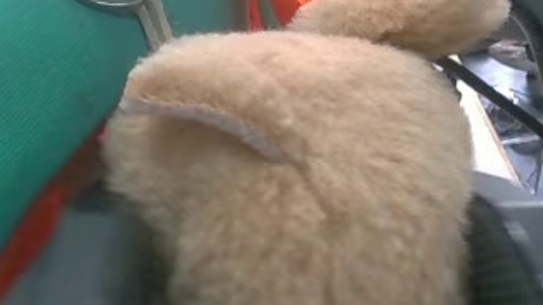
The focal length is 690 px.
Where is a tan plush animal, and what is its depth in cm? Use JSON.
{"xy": [290, 162], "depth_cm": 7.3}
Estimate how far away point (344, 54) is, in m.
0.082
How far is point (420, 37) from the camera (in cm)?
9.4
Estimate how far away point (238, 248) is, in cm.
7.1
